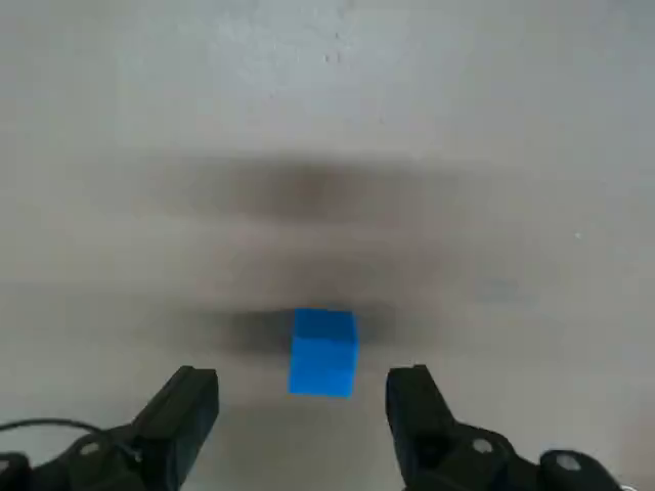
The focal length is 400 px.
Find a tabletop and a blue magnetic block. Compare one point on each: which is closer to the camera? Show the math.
Tabletop: at (491, 234), depth: about 23.1 cm
Blue magnetic block: at (322, 352), depth: about 20.8 cm
Depths: 20.8 < 23.1
Closer to the camera: blue magnetic block
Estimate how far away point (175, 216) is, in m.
0.219
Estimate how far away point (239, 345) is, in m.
0.247
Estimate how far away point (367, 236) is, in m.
0.228
